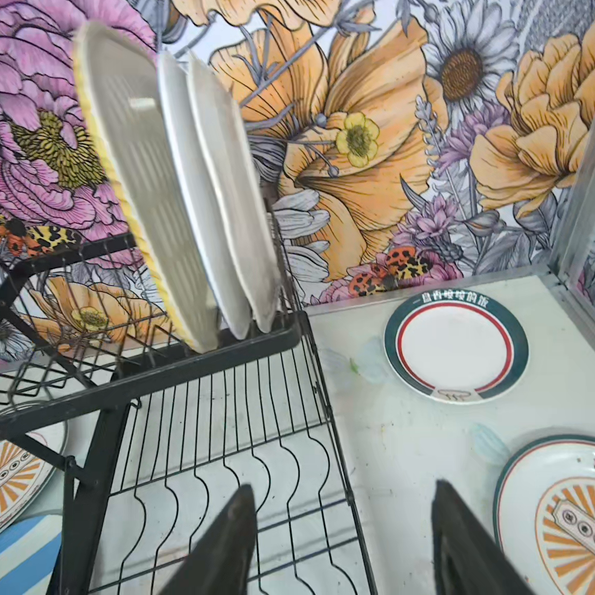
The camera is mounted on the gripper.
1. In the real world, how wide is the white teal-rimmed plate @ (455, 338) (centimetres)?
19.7cm
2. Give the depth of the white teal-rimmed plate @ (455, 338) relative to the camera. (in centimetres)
51.5cm
